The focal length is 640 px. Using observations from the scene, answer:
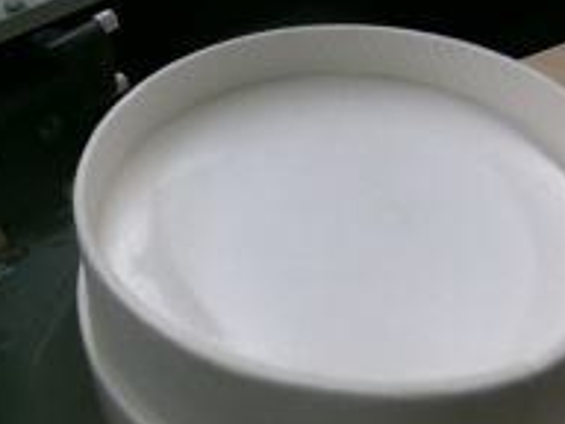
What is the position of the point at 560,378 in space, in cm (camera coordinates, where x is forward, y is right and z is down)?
(5.7, 2.5, 1.5)

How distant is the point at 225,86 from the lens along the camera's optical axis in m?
0.092

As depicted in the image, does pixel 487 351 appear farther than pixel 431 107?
No

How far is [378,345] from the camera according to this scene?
6.4 cm

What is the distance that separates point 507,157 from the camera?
0.082 metres

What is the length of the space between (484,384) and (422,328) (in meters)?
0.013

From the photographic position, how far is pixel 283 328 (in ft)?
0.215

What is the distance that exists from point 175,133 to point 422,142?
0.108ft

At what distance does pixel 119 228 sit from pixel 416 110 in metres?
0.043

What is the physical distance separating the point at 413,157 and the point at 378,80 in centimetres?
1.7

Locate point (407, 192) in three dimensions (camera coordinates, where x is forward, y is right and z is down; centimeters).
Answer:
(7.8, 1.5, -0.2)

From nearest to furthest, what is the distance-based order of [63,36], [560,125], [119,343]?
1. [119,343]
2. [560,125]
3. [63,36]

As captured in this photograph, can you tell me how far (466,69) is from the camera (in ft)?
0.297

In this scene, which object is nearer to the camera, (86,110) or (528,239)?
(528,239)

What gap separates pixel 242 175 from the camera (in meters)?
0.081

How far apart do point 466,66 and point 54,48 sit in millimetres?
101

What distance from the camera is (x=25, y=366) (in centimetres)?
6.7

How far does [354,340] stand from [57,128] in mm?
115

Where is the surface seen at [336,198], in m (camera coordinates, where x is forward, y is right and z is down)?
(0.078, 0.007, -0.002)

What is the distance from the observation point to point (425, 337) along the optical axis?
0.211ft

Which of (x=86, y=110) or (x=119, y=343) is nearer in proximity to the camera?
(x=119, y=343)

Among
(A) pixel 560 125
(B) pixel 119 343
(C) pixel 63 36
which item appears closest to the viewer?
(B) pixel 119 343

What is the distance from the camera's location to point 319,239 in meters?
0.074
